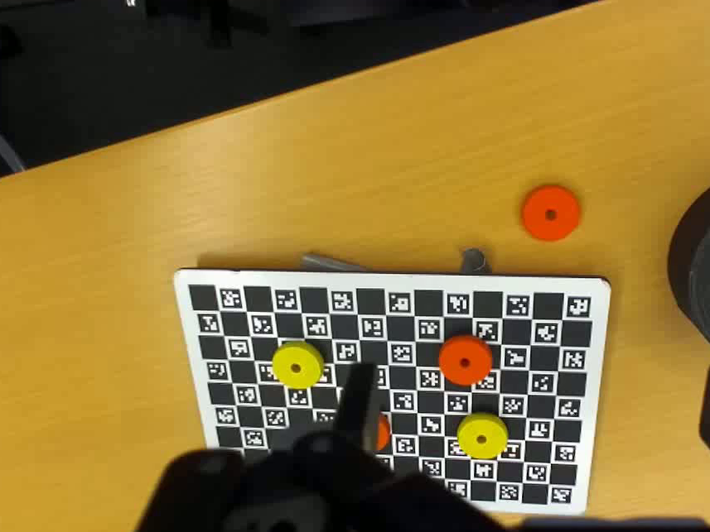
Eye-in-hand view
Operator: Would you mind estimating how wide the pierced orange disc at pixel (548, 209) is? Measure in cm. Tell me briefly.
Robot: Roughly 3.7 centimetres.
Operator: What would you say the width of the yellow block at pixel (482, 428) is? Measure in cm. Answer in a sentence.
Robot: That'd be about 3.6 centimetres.
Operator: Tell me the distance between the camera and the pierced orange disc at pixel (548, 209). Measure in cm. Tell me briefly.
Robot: Roughly 39.3 centimetres from the viewpoint.
